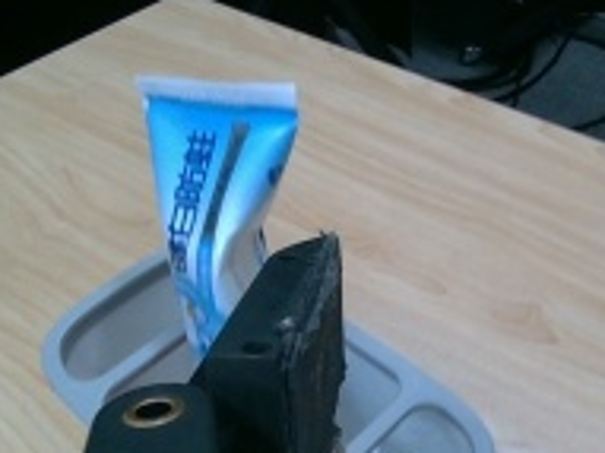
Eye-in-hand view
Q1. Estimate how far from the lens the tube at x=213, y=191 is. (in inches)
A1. 8.0 in.

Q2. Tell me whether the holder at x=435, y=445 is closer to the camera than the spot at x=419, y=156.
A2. Yes.

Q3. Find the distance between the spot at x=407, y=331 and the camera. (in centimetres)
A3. 36.3 cm.

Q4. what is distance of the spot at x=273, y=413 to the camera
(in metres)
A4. 0.074 m.

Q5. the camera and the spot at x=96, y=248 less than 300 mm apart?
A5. No.

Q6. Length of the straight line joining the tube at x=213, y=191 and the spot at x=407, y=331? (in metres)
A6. 0.189 m.

